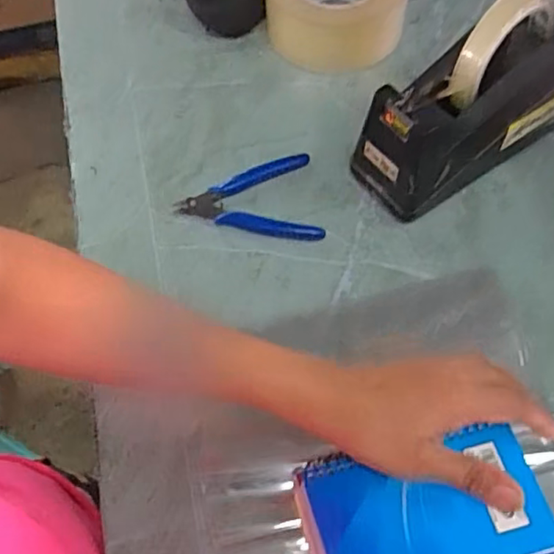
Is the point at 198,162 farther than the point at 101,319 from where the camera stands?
Yes

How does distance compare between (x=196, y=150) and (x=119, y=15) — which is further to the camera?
(x=119, y=15)

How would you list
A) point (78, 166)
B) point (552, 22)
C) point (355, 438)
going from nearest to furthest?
point (355, 438)
point (552, 22)
point (78, 166)

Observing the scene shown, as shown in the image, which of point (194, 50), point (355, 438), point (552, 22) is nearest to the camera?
point (355, 438)

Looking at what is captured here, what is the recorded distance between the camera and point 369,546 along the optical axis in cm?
31.5

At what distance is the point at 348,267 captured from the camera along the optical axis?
1.587 feet

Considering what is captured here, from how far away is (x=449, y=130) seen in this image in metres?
0.461

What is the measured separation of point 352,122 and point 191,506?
361 millimetres

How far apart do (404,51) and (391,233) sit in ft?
0.737

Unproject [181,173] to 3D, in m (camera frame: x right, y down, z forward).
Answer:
(-0.086, -0.088, 0.536)

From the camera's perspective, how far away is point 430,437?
0.307m

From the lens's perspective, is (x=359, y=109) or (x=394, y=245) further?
(x=359, y=109)

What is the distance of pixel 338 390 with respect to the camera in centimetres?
30.8

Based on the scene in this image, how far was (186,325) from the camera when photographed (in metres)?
0.313

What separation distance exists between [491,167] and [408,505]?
1.072 feet

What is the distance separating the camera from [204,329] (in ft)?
1.034

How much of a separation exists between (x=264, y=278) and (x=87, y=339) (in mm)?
196

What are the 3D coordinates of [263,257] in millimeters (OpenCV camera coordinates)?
(-12, -14, 489)

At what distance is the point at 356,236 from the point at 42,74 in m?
1.685

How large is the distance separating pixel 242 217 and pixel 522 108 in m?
0.234

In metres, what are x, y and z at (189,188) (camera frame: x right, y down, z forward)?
(-0.076, -0.074, 0.523)

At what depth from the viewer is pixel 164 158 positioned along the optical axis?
54.8 cm

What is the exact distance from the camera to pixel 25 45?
1.689 metres
